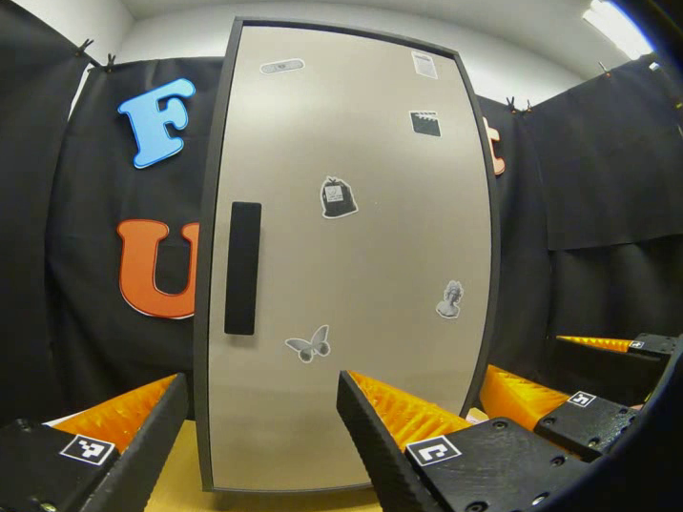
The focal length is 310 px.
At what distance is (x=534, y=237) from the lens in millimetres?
1030

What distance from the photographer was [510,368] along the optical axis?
3.343ft

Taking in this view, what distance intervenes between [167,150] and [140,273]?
1.339 feet

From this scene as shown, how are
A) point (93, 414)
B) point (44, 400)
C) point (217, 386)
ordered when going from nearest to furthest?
point (93, 414) < point (217, 386) < point (44, 400)

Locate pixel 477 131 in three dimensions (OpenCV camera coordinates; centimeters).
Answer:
(22.0, -20.7, 39.9)

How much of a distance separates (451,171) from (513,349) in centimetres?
100.6

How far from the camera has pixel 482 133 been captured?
39.8 centimetres

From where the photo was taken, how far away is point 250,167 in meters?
0.305

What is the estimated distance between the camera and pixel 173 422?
0.105 meters

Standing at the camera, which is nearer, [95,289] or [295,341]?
[295,341]

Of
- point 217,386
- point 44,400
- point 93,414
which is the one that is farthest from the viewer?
point 44,400

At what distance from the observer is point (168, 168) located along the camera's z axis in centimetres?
71.5

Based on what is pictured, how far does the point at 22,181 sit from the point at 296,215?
0.782 metres

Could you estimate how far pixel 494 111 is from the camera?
106.2 centimetres

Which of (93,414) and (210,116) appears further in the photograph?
(210,116)

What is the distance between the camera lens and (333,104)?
0.340 metres

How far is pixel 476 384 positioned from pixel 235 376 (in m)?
0.328

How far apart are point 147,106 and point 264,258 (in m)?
0.827

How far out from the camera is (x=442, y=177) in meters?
0.371

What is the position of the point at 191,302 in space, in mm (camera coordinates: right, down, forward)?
(-370, 138, 688)

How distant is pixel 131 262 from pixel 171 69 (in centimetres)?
74.8

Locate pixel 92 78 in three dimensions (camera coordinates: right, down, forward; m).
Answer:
(-0.800, -0.702, 0.599)

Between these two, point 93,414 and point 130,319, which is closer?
point 93,414
